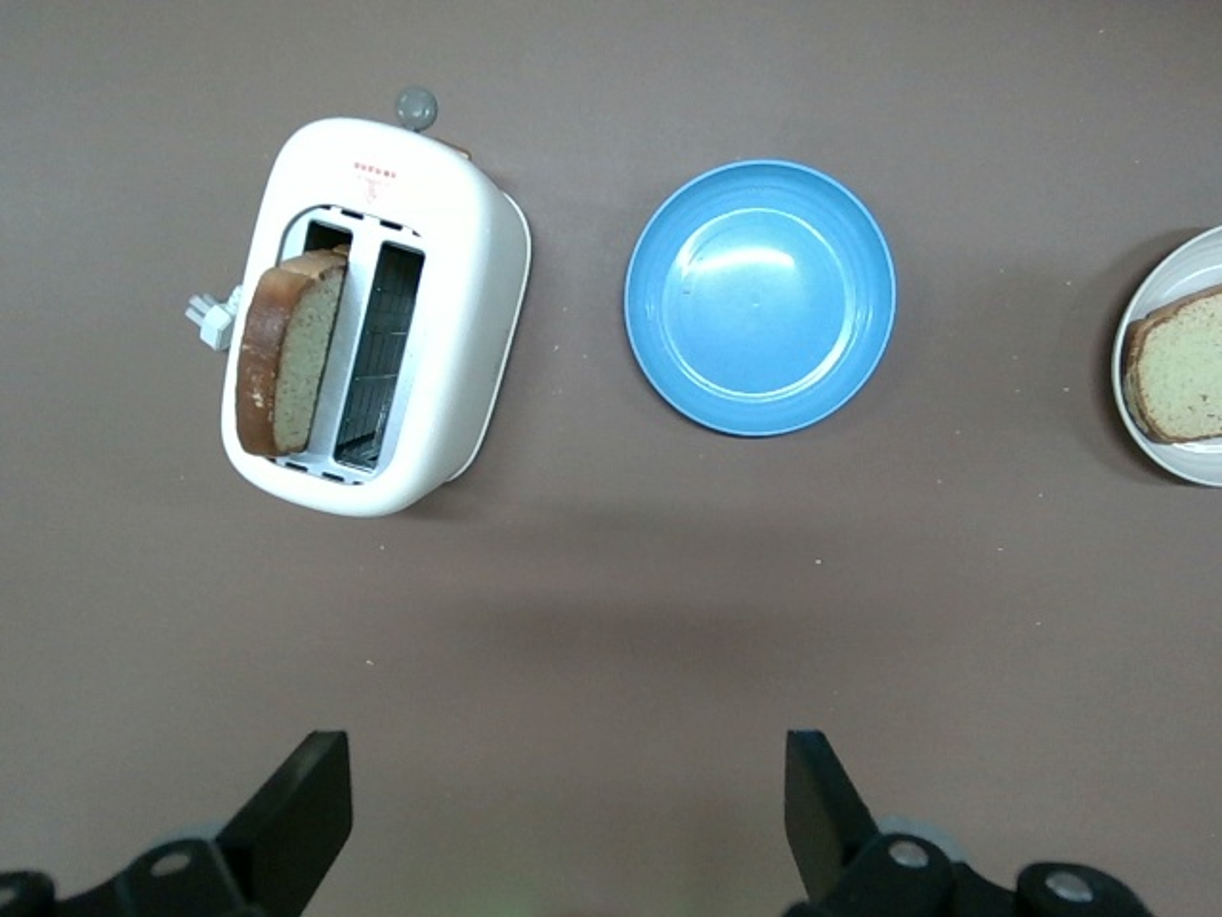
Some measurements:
What's the real length of the bread slice at (294, 304), longest dimension?
1. 10.5 centimeters 2. 21.6 centimeters
Answer: 1.
Quick check: the plate at (760, 272) wider than 49 centimeters?
1. Yes 2. No
Answer: 2.
